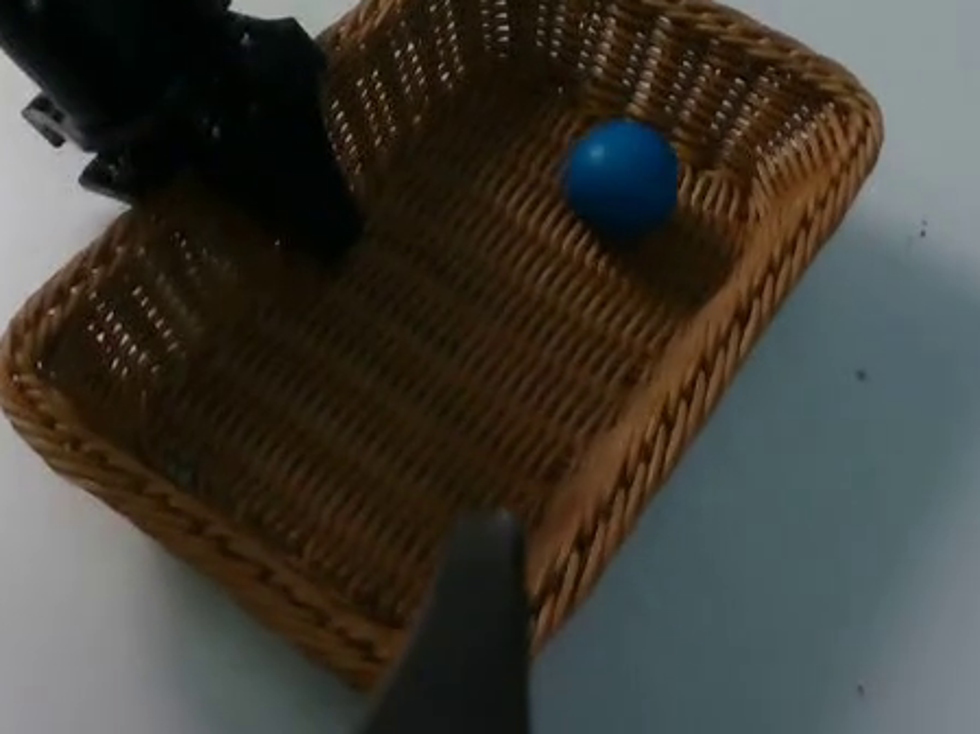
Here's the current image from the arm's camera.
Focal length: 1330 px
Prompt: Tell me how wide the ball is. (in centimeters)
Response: 4.4 cm.

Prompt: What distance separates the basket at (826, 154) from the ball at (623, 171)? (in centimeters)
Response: 7.5 cm.

